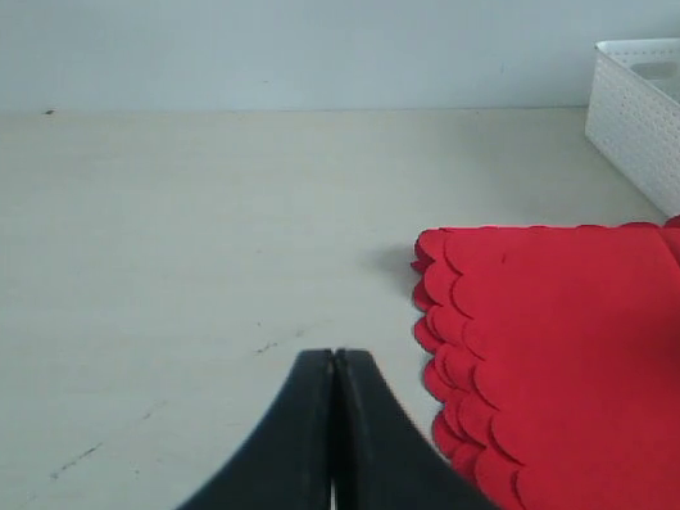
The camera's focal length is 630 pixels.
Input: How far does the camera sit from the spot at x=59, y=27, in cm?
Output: 60.8 cm
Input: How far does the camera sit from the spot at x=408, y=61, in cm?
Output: 65.2 cm
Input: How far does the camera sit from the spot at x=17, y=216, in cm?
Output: 50.8 cm
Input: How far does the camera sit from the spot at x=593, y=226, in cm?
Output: 48.9 cm
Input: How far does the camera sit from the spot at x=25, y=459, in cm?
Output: 33.2 cm
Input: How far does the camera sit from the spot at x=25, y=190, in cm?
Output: 53.8 cm
